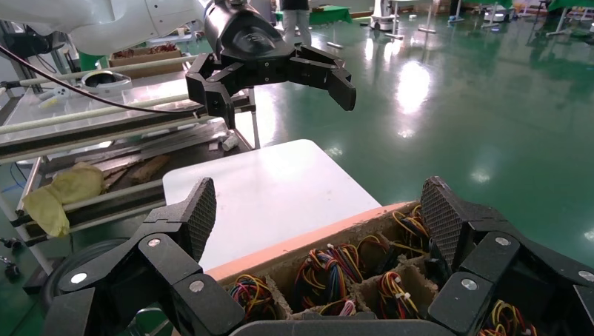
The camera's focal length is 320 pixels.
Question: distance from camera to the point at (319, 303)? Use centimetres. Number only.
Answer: 44.8

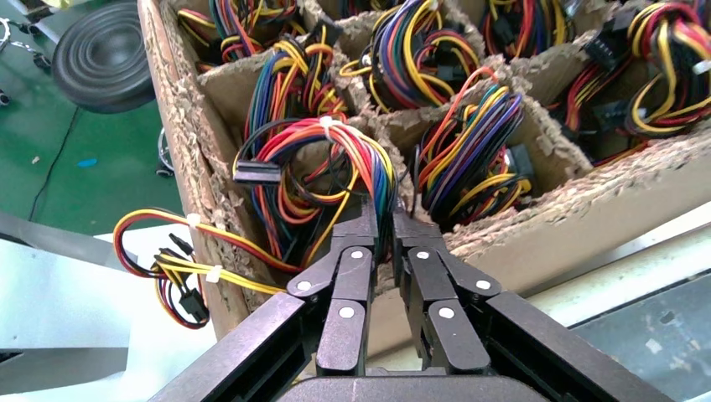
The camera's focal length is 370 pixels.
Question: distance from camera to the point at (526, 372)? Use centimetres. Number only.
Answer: 8.4

